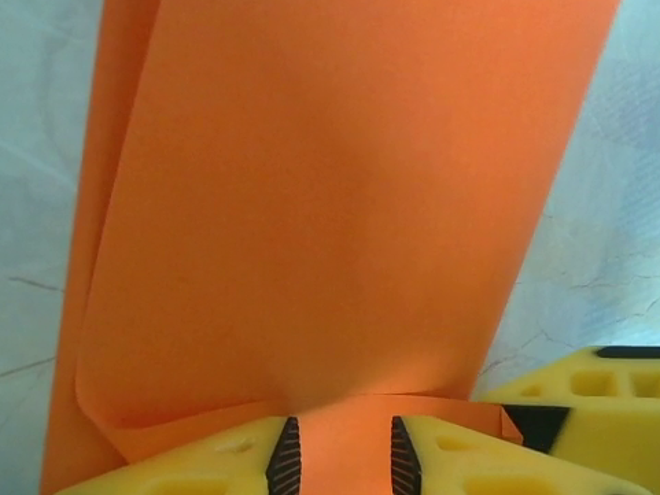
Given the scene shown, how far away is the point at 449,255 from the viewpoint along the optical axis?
0.350 feet

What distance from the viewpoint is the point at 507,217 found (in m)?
0.117

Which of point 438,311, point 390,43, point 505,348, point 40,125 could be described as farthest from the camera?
point 505,348

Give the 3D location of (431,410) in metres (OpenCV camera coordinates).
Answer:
(0.022, 0.035, 0.117)

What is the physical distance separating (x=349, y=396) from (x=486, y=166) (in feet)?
0.171

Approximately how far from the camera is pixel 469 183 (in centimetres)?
10.4

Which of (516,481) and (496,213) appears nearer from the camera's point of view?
(516,481)

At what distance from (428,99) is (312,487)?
0.242 feet

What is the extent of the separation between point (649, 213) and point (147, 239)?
0.569 ft

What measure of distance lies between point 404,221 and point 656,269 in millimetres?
159

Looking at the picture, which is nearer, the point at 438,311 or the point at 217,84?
the point at 217,84

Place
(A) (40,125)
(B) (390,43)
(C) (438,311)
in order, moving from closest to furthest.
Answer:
(A) (40,125), (B) (390,43), (C) (438,311)

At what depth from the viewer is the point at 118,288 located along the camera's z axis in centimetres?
6.5

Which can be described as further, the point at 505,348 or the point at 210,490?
the point at 505,348

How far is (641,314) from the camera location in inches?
8.26

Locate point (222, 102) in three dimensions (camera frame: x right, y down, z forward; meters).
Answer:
(-0.013, -0.018, 0.066)

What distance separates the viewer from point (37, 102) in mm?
54

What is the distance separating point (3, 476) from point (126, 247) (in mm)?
31

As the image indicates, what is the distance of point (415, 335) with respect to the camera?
108 millimetres

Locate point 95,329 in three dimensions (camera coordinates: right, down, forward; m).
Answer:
(-0.028, 0.010, 0.065)

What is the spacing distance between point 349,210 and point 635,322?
174 millimetres

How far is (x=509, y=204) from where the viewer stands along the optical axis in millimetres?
116

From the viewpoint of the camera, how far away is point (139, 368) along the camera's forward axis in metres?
0.071
